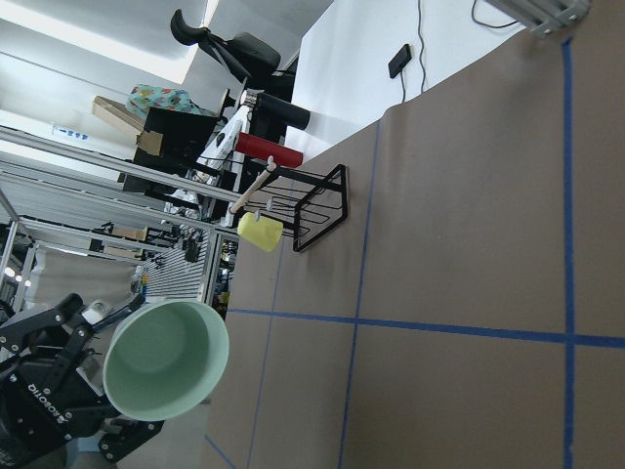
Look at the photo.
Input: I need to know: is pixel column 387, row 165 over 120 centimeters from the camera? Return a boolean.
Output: False
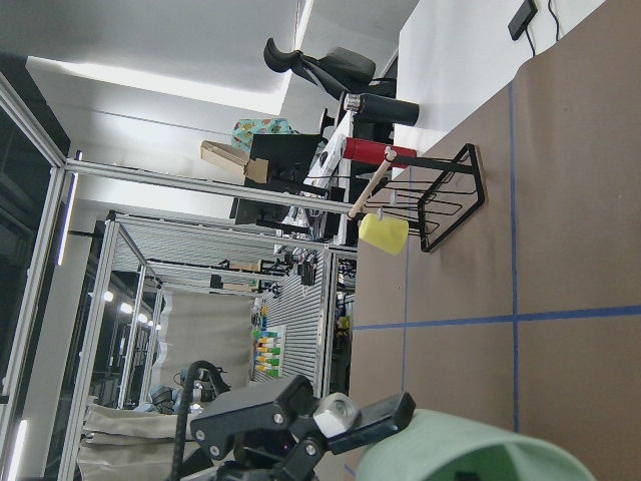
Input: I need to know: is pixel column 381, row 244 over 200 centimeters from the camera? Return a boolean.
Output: False
